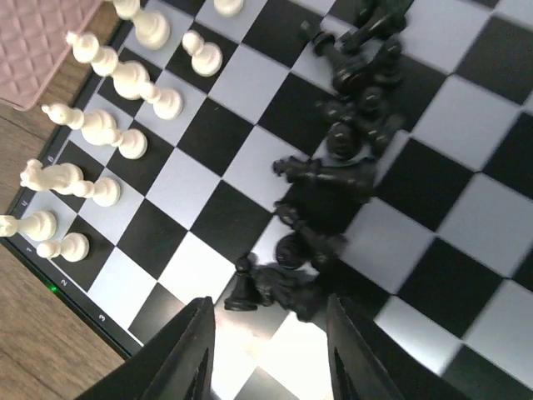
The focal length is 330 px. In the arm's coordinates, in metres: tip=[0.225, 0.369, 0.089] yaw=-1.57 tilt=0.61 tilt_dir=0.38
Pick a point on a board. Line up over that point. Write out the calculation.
Board: pixel (435, 262)
Where the gripper would land: (295, 294)
Offset right in the picture ≈ 0.058 m
Offset up in the picture ≈ 0.013 m
Picture right, in the arm's axes = (cos(yaw), sin(yaw)) = (cos(-1.57), sin(-1.57)) = (0.001, -1.000)
Picture up, in the arm's axes = (-sin(yaw), cos(yaw)) = (1.000, 0.001)
Move = offset right * picture right + offset up * picture up = 0.058 * (0.001, -1.000) + 0.013 * (1.000, 0.001) = (0.013, -0.058) m
Target = tip + move = (0.225, 0.369) + (0.013, -0.058) = (0.238, 0.311) m
Length of the move = sqrt(0.013^2 + (-0.058)^2) = 0.059 m
Lined up to begin with (within 0.02 m)? 0.059 >= 0.02, so no
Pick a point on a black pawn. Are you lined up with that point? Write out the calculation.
Black pawn: pixel (245, 297)
Where the gripper would land: (295, 294)
Offset right in the picture ≈ -0.026 m
Offset up in the picture ≈ -0.005 m
Picture right, in the arm's axes = (cos(yaw), sin(yaw)) = (cos(-1.57), sin(-1.57)) = (0.001, -1.000)
Picture up, in the arm's axes = (-sin(yaw), cos(yaw)) = (1.000, 0.001)
Move = offset right * picture right + offset up * picture up = -0.026 * (0.001, -1.000) + (-0.005) * (1.000, 0.001) = (-0.005, 0.026) m
Target = tip + move = (0.225, 0.369) + (-0.005, 0.026) = (0.220, 0.395) m
Length of the move = sqrt((-0.005)^2 + 0.026^2) = 0.026 m
Lined up (within 0.02 m)? 0.026 >= 0.02, so no
